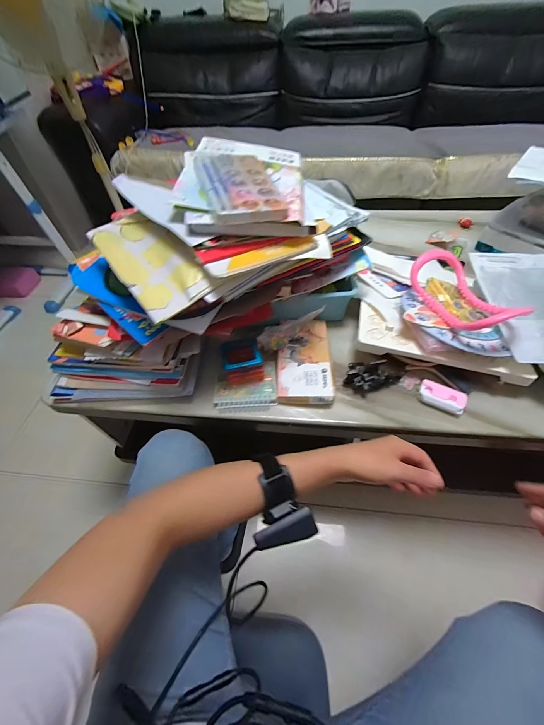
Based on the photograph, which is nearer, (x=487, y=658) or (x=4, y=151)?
(x=487, y=658)

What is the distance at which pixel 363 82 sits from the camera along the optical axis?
1.465m

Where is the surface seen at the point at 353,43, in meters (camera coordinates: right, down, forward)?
(0.403, -1.577, 1.455)

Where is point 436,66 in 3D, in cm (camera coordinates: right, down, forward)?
(81.8, -147.6, 146.5)

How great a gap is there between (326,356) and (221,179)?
1.066 ft

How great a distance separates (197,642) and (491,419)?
522 millimetres

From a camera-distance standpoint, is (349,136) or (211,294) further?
(349,136)

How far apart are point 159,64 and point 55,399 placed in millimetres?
1904

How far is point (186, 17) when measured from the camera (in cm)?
149.1

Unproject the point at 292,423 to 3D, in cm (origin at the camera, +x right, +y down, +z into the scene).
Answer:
(3.6, 10.7, 51.4)

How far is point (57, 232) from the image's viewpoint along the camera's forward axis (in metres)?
1.306

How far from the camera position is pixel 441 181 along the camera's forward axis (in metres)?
1.276

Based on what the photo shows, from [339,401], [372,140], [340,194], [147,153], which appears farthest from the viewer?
[372,140]

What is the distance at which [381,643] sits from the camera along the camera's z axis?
623 millimetres

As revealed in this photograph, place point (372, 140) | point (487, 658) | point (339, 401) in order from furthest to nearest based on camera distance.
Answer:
point (372, 140)
point (339, 401)
point (487, 658)

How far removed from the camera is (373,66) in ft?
4.689

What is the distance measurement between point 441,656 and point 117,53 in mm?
2449

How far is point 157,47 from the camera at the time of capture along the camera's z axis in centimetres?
149.8

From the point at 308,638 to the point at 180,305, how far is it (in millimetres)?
569

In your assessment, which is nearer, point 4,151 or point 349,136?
point 4,151

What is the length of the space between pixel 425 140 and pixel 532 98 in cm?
52.3

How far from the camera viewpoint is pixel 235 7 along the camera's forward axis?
1453 mm

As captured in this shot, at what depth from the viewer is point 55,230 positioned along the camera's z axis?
129.0 cm
